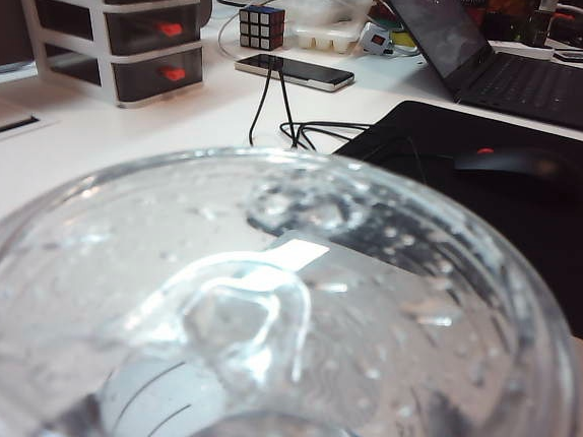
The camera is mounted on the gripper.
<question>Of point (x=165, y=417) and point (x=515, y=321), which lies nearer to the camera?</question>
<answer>point (x=165, y=417)</answer>
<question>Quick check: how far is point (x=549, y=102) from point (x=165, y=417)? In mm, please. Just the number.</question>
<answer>611</answer>
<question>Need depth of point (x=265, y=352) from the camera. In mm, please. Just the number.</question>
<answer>224</answer>
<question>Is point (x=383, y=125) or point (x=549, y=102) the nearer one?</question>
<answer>point (x=383, y=125)</answer>
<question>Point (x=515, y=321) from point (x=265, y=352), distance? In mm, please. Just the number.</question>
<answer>139</answer>
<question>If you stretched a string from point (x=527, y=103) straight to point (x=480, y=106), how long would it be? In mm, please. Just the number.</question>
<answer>59</answer>
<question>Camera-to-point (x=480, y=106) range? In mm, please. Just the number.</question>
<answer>593</answer>
